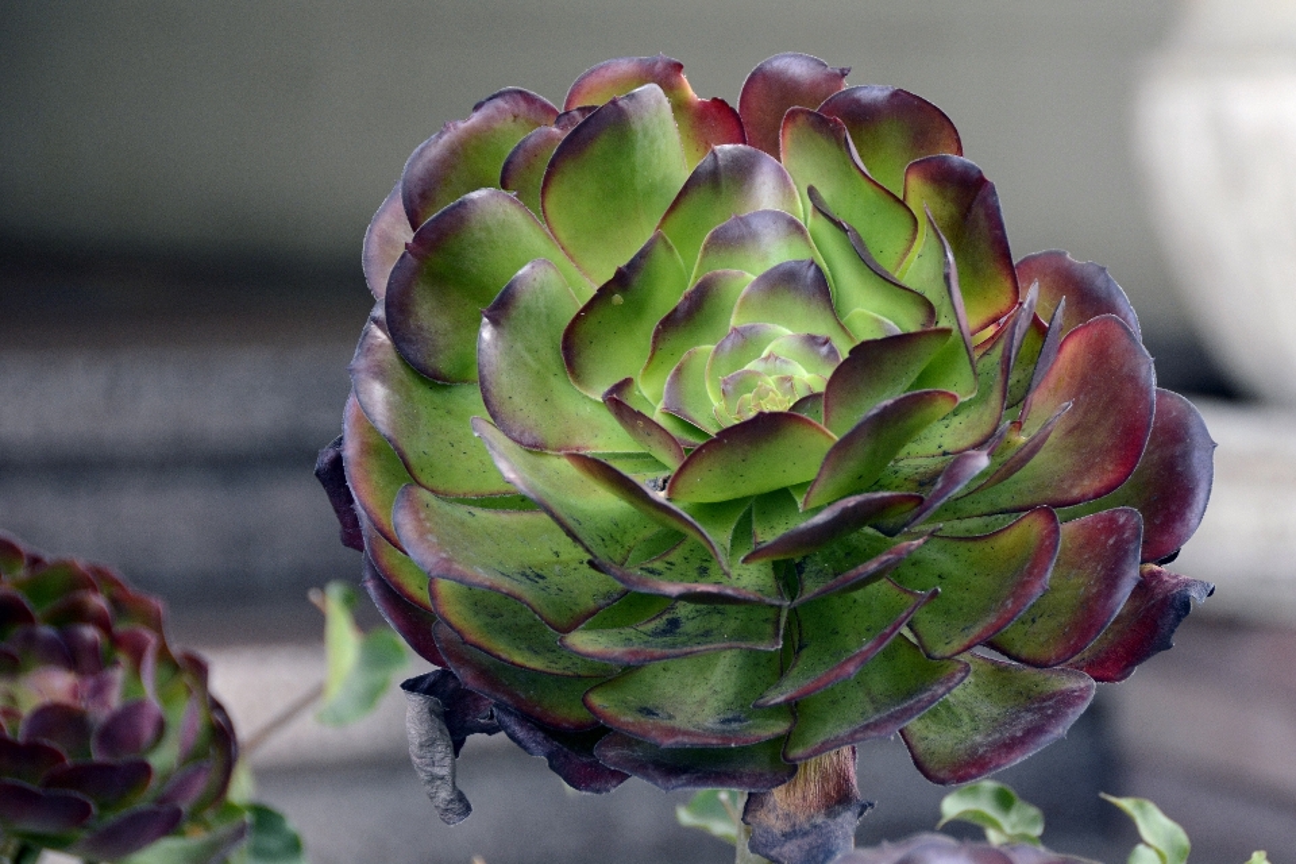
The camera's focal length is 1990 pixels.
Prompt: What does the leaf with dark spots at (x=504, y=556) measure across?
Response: Approximately 38 mm.

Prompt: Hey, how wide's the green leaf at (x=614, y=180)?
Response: About 30 mm.

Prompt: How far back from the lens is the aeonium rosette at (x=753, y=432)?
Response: It's about 414 mm away.

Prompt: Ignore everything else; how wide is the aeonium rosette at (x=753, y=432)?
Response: I'd say 191 mm.

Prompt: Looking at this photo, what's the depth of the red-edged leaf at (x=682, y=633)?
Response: 421 mm from the camera.

